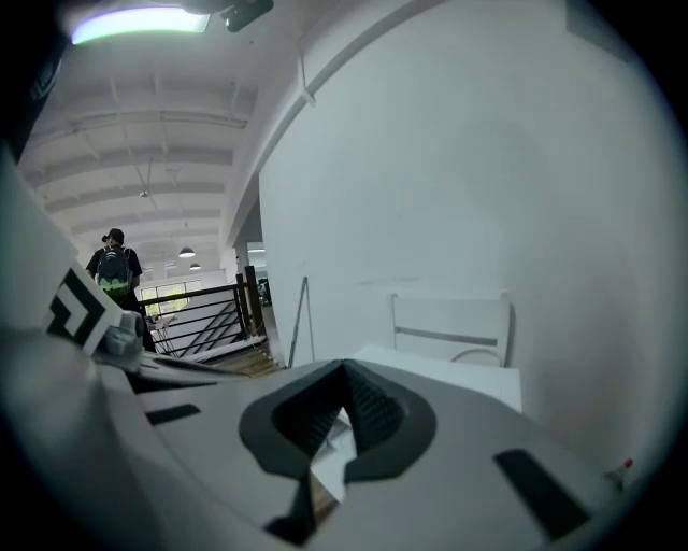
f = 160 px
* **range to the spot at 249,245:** 446.1 cm
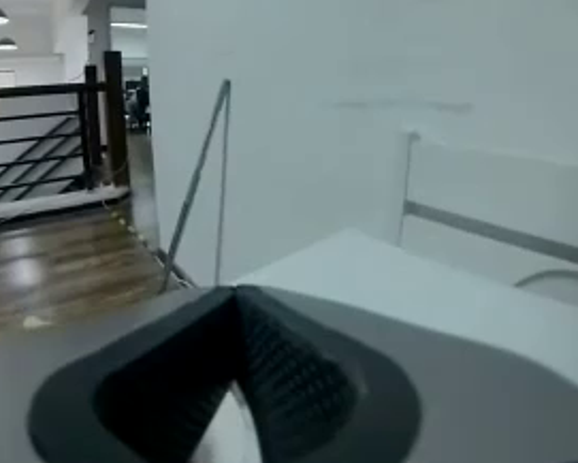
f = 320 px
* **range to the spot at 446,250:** 50.4 cm
